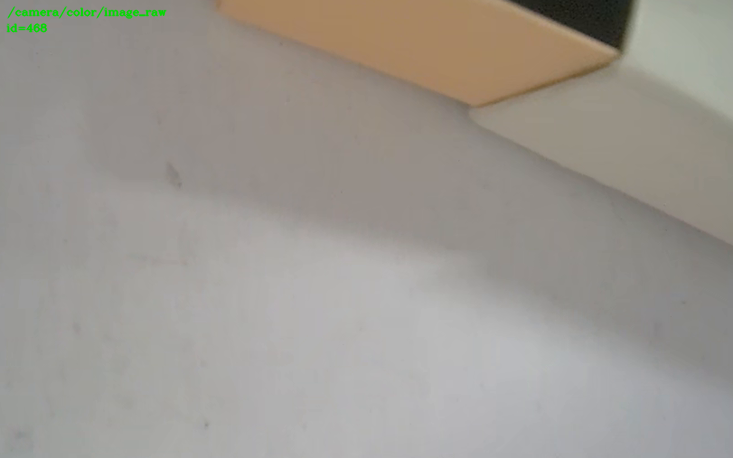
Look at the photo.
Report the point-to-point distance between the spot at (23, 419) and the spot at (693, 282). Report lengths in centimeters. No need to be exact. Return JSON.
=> {"result_cm": 13}
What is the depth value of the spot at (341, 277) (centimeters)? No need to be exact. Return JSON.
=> {"result_cm": 11}
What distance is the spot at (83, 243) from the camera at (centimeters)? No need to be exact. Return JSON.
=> {"result_cm": 9}
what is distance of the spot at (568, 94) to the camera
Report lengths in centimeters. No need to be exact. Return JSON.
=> {"result_cm": 9}
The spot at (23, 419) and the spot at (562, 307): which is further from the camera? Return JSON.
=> {"result": "spot at (562, 307)"}
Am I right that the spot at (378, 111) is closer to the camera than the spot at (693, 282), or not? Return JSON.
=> {"result": true}
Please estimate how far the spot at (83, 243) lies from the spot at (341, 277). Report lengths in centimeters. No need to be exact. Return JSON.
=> {"result_cm": 4}
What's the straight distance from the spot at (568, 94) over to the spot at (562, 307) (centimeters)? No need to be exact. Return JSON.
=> {"result_cm": 4}
